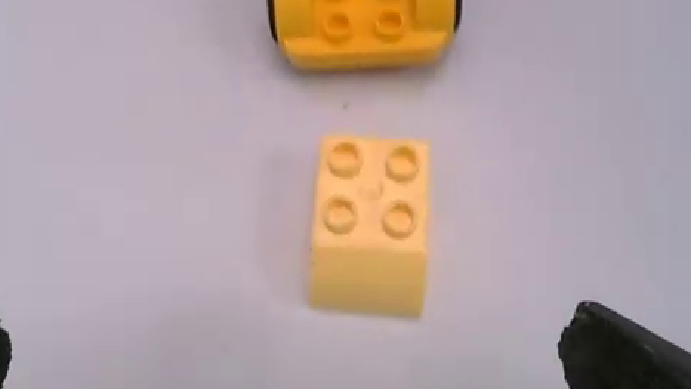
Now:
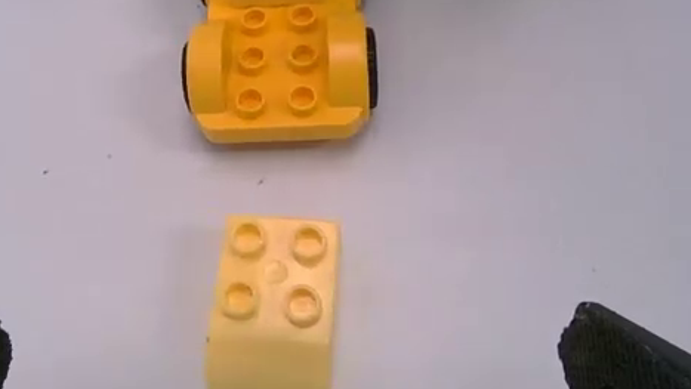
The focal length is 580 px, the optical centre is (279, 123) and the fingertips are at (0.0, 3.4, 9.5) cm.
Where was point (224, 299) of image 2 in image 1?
[325, 213]
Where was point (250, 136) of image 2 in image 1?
[336, 62]
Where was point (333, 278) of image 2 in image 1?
[427, 195]
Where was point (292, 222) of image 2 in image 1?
[388, 142]
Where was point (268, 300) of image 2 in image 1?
[367, 215]
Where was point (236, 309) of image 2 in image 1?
[337, 222]
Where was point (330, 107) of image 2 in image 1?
[415, 31]
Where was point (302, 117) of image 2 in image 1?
[389, 42]
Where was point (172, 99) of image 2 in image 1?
[250, 25]
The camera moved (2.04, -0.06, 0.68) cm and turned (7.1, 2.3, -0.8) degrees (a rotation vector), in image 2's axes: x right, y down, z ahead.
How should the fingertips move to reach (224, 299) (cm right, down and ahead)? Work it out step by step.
In image 1: (325, 213)
Lens distortion: small
Corrected for the turn = (325, 213) rotated by (-7.1, -2.3, 0.8) degrees = (301, 289)
Parallax in x = 301 - 224 = 77 px
Pixels from centre = 301 - 279 = 22 px
Depth = (focal length · move right - pixels from centre · move ahead) / parallax = (580 · 2.04 - 22 · 0.68) / 77 = (1183.2 - 14.96) / 77 = 1168.24 / 77 = 15.2 cm
Right of the camera = (x - centre x) · depth / focal length = (224 - 279) · 15.2 / 580 = -1.4 cm
Down from the camera = (y - centre y) · depth / focal length = (299 - 123) · 15.2 / 580 = 4.6 cm
Offset = (right, down, depth) - fingertips = (-1.4, 4.6, 15.2) - (0.0, 3.4, 9.5) = (-1.4, 1.2, 5.7) cm
Between the fingers? no
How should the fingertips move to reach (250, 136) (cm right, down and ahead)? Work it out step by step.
In image 1: (336, 62)
Lens distortion: small
Corrected for the turn = (336, 62) rotated by (-7.1, -2.3, 0.8) degrees = (313, 135)
Parallax in x = 313 - 250 = 63 px
Pixels from centre = 313 - 279 = 34 px
Depth = (focal length · move right - pixels from centre · move ahead) / parallax = (580 · 2.04 - 34 · 0.68) / 63 = (1183.2 - 23.12) / 63 = 1160.08 / 63 = 18.4 cm
Right of the camera = (x - centre x) · depth / focal length = (250 - 279) · 18.4 / 580 = -0.9 cm
Down from the camera = (y - centre y) · depth / focal length = (136 - 123) · 18.4 / 580 = 0.4 cm
Offset = (right, down, depth) - fingertips = (-0.9, 0.4, 18.4) - (0.0, 3.4, 9.5) = (-0.9, -3.0, 8.9) cm
Between the fingers? no
